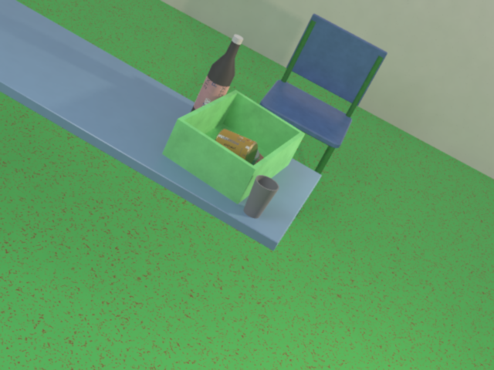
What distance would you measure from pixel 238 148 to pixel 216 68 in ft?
0.947

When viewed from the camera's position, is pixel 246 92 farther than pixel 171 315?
Yes

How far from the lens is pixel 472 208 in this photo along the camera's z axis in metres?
5.378

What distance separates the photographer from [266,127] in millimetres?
2684

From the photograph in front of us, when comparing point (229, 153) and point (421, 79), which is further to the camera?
point (421, 79)

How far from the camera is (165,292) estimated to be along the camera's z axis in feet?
11.248

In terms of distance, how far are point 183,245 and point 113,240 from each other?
32.9cm

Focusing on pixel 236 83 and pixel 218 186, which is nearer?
pixel 218 186

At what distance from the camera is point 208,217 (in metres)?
4.008

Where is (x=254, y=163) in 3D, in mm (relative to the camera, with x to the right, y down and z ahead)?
(22, -65, 2552)

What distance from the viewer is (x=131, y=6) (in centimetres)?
573.4

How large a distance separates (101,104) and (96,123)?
122 mm

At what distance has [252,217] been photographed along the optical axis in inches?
92.70

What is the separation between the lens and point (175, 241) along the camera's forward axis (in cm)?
374.2

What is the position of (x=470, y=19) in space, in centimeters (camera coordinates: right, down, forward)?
(143.3, -106.2, 555.8)

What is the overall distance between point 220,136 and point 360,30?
352.2 cm

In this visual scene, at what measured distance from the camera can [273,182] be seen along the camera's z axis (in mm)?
2352
